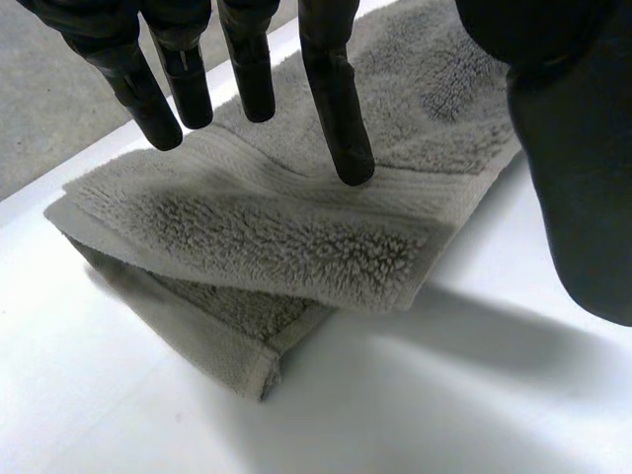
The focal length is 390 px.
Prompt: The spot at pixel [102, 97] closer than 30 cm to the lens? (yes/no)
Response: No

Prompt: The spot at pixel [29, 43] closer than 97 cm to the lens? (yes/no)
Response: Yes

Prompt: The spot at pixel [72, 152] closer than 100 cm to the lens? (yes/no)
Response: Yes

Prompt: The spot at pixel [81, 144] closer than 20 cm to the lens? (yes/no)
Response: No

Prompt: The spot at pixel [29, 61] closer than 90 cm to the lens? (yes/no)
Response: Yes

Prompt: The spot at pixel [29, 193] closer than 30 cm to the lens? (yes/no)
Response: No

